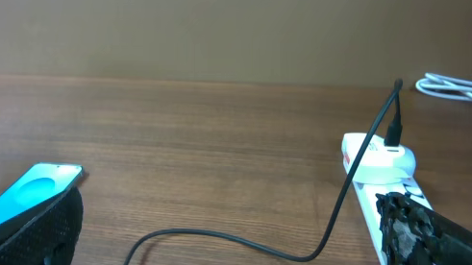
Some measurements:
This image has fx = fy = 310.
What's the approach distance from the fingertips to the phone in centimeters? 21.6 cm from the fingertips.
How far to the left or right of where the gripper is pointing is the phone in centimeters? 21.9 cm left.
